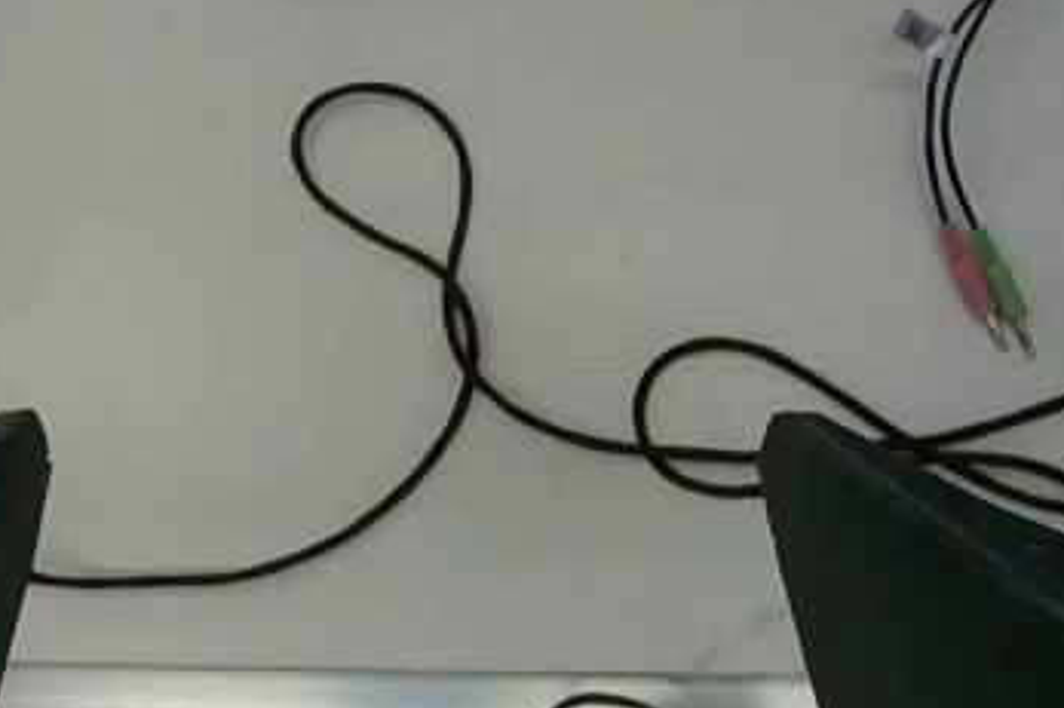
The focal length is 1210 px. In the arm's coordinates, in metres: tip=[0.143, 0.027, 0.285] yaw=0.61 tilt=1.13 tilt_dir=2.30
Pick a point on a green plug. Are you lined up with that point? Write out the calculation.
Green plug: pixel (1001, 283)
Spot straight below the gripper: (610, 528)
Offset right in the image ≈ 0.140 m
Offset up in the image ≈ 0.080 m
Image right, in the arm's axes = (cos(yaw), sin(yaw)) = (cos(0.61), sin(0.61)) = (0.820, 0.573)
Image up, in the arm's axes = (-sin(yaw), cos(yaw)) = (-0.573, 0.820)
Move = offset right * image right + offset up * image up = 0.140 * (0.820, 0.573) + 0.080 * (-0.573, 0.820) = (0.069, 0.146) m
Goal = tip + move = (0.143, 0.027) + (0.069, 0.146) = (0.212, 0.173) m
Distance to move = sqrt(0.069^2 + 0.146^2) = 0.161 m
Lined up (within 0.02 m)? 0.161 >= 0.02, so no
